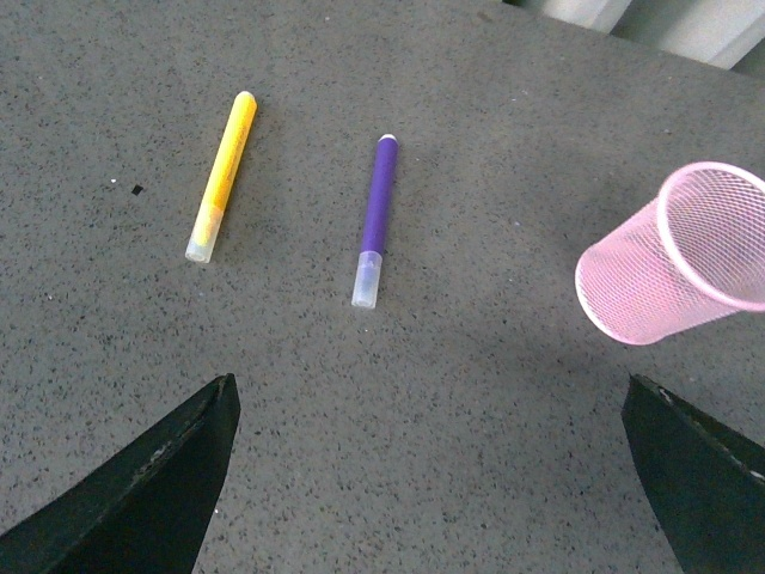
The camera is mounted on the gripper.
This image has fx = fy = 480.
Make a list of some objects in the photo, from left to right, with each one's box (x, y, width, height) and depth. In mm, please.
1. yellow marker: [185, 91, 72, 172]; 308 mm
2. purple marker: [351, 134, 47, 175]; 304 mm
3. pink mesh cup: [575, 163, 190, 181]; 306 mm

